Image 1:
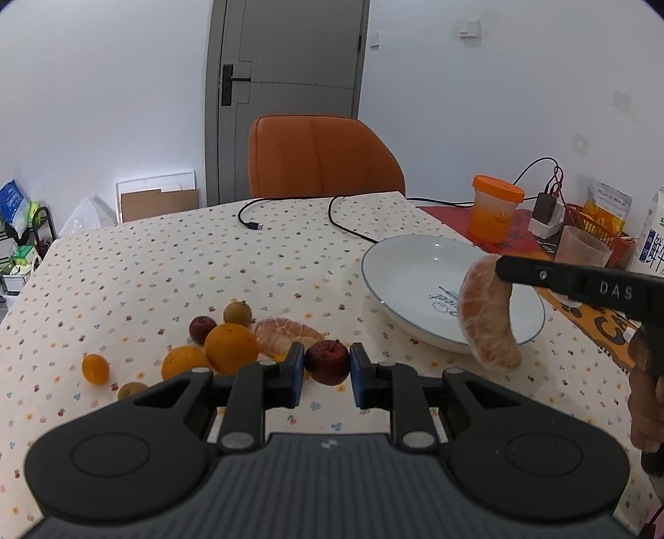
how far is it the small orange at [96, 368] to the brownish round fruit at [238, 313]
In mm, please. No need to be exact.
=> 136 mm
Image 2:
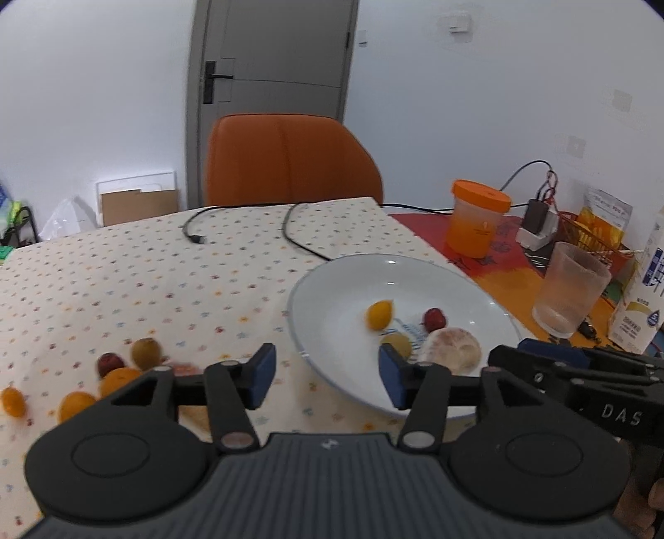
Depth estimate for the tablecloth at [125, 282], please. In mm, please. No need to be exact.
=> 299 mm
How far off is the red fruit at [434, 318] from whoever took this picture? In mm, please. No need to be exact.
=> 275 mm
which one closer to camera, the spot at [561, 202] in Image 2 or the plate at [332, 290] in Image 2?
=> the plate at [332, 290] in Image 2
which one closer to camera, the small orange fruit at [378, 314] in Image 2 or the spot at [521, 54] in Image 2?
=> the small orange fruit at [378, 314] in Image 2
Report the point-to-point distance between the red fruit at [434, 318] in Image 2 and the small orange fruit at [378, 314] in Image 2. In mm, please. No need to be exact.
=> 55 mm
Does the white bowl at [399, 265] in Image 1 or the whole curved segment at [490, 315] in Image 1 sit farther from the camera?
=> the white bowl
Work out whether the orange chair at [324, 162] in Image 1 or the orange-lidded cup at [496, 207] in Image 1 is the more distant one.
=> the orange chair
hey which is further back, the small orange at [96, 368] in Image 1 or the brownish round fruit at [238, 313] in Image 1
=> the brownish round fruit
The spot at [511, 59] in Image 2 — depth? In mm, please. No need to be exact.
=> 655 mm
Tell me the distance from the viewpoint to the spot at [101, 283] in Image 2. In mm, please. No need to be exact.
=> 288 mm
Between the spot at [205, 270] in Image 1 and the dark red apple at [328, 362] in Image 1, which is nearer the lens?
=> the dark red apple at [328, 362] in Image 1
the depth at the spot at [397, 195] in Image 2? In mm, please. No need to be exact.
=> 1353 mm
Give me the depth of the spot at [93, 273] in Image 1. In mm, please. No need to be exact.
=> 316 mm
